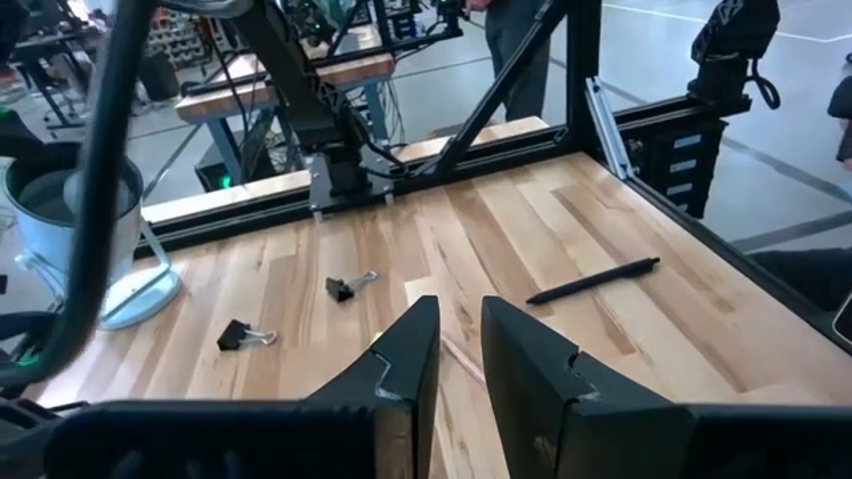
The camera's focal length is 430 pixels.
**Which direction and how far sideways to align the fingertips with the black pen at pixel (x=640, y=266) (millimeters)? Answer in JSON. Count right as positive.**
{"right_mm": 202}

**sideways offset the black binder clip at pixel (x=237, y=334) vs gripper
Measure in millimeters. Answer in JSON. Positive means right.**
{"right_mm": -213}

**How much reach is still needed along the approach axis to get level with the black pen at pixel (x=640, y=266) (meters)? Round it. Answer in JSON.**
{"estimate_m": 0.30}

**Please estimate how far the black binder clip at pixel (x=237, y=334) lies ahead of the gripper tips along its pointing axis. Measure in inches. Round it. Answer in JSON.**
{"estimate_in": 12}

